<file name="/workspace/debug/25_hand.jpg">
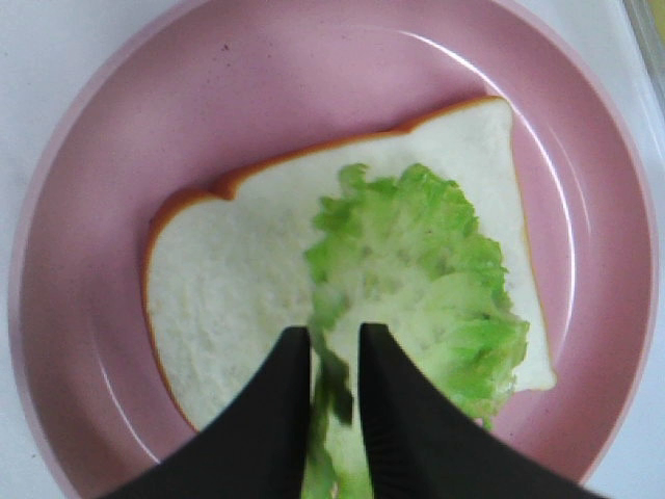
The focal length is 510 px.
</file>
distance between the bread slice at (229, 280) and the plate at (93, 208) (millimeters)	46
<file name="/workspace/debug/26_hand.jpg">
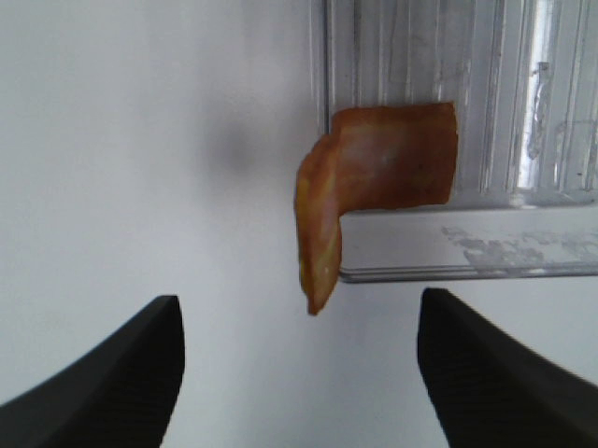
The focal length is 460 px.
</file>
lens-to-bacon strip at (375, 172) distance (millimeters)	192
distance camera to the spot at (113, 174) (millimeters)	194
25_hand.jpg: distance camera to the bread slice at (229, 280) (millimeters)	152
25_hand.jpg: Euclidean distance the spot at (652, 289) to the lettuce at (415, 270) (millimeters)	92
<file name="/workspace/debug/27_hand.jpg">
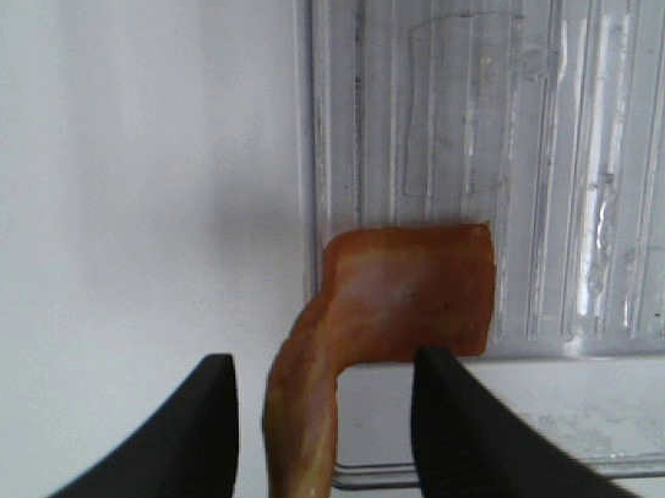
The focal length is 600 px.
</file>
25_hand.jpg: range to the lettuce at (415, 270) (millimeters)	162
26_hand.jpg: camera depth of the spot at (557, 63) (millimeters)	185
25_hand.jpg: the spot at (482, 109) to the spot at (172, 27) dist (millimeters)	101
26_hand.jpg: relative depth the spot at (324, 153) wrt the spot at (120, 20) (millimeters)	-54
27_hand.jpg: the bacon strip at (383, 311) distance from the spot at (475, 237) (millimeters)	35
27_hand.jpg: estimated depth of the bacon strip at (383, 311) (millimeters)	185
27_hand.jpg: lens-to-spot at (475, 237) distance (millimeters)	182
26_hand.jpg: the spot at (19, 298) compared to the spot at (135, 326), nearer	spot at (135, 326)
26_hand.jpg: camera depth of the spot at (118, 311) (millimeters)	212
